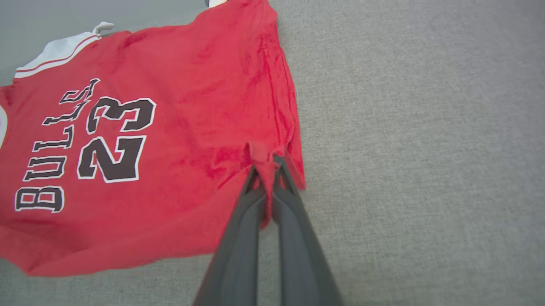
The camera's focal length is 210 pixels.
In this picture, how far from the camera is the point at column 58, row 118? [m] 0.232m or so.
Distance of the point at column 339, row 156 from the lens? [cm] About 15.9cm.
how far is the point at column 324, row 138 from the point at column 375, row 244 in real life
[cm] Roughly 8.2cm.
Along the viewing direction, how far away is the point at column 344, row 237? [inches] 5.5in.
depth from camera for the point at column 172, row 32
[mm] Approximately 258mm.
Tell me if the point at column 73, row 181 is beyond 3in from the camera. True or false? true
